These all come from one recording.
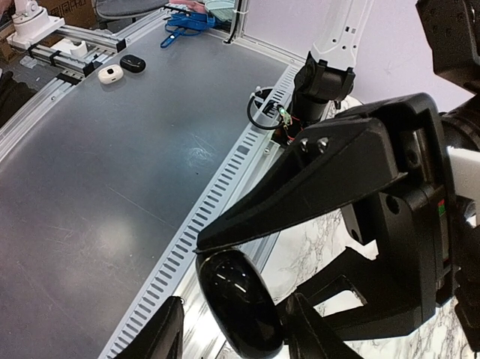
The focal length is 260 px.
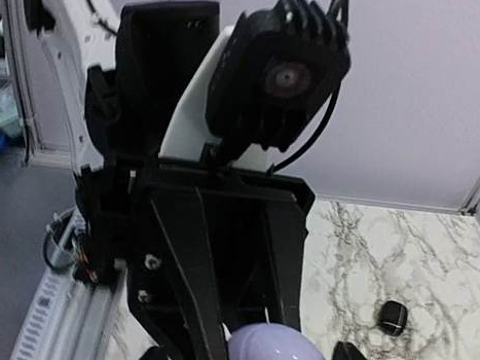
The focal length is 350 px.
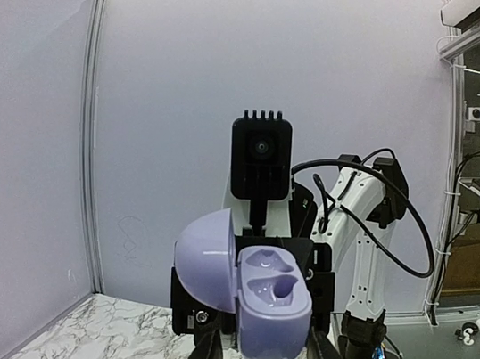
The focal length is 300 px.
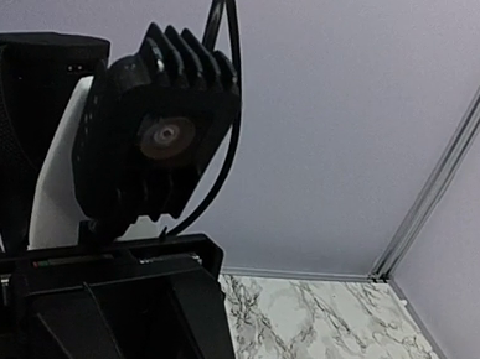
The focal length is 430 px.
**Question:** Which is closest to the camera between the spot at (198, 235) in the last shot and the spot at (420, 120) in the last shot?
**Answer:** the spot at (198, 235) in the last shot

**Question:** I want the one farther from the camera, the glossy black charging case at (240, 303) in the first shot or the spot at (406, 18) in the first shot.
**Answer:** the spot at (406, 18) in the first shot

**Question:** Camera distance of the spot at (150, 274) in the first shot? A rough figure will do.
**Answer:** 0.31 m

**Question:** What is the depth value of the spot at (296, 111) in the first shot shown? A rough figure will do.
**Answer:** 0.45 m

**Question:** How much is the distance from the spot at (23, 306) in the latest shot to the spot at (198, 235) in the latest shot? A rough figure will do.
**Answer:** 0.08 m

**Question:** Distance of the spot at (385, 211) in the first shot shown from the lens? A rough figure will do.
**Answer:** 0.09 m

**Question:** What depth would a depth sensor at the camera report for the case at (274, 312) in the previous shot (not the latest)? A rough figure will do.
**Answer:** 0.08 m

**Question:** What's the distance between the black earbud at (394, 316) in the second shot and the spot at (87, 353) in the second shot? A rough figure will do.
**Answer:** 0.42 m

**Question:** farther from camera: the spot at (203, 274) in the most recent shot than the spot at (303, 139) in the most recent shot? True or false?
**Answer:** false

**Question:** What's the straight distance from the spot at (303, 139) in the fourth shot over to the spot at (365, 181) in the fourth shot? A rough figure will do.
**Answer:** 0.17 m

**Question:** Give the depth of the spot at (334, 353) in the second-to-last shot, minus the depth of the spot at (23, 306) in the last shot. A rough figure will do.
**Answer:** -0.04 m

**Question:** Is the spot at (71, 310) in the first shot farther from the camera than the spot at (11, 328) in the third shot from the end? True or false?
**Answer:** false

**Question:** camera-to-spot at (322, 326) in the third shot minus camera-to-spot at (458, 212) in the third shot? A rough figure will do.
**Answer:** -0.46 m

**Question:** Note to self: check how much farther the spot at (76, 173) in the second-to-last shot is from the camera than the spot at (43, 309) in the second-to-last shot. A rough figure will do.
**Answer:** 0.17 m

